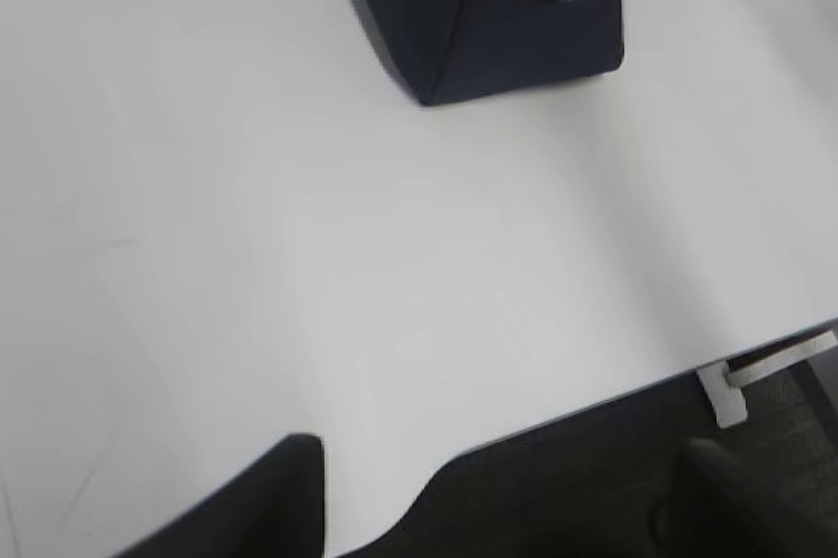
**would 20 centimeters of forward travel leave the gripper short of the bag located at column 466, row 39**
Yep

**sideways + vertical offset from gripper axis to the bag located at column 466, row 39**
18 millimeters to the left / 68 millimeters up

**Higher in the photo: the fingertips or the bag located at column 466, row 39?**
The bag located at column 466, row 39

